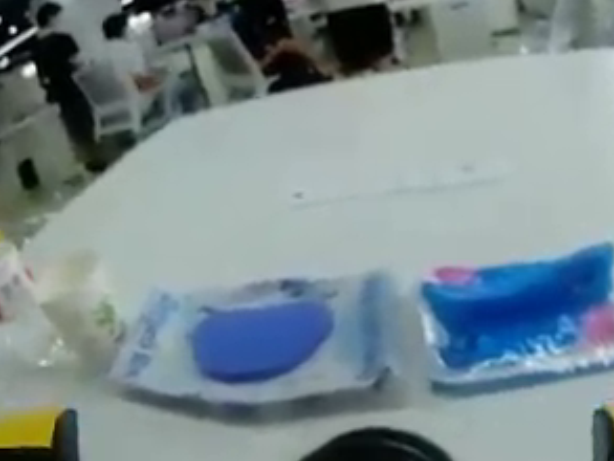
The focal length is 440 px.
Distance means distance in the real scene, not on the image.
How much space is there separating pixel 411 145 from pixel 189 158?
41.3cm

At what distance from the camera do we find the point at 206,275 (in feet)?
1.39

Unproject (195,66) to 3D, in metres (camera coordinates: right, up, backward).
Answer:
(-0.914, 1.329, -3.370)

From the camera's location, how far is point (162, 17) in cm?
313.5

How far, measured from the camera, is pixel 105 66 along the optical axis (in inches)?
101.00

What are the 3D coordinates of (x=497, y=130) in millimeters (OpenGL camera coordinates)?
(250, 131, -538)

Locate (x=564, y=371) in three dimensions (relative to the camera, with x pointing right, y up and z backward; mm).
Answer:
(148, -83, -217)

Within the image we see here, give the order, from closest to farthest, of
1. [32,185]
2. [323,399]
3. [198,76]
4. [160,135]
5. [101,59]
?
1. [323,399]
2. [160,135]
3. [101,59]
4. [198,76]
5. [32,185]

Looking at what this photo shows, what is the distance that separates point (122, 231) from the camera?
0.58 metres

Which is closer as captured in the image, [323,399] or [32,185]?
[323,399]

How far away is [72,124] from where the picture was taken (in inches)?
125.04

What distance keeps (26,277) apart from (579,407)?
1.428 feet

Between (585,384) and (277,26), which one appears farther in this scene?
(277,26)

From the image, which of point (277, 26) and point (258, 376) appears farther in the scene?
point (277, 26)

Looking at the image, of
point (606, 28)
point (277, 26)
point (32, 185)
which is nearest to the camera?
point (606, 28)

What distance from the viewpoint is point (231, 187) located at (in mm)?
602

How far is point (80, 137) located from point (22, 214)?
106.0cm

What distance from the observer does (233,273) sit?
1.362 ft

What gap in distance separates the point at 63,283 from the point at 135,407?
131 mm

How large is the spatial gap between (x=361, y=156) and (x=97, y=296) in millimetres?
376

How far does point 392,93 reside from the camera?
2.661ft

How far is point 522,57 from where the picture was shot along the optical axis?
2.785 ft

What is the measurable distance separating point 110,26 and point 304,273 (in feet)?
10.09
